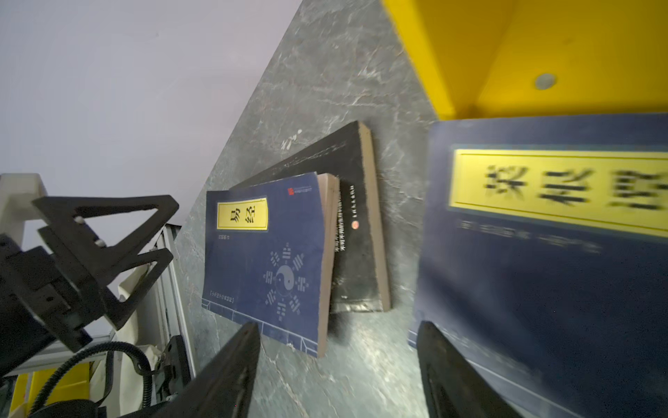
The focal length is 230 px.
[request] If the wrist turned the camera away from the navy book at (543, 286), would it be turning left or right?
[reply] left
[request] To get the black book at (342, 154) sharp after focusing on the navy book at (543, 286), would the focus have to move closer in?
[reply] no
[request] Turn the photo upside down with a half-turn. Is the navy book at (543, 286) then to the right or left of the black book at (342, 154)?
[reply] left
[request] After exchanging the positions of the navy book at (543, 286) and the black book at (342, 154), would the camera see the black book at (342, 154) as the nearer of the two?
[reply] yes
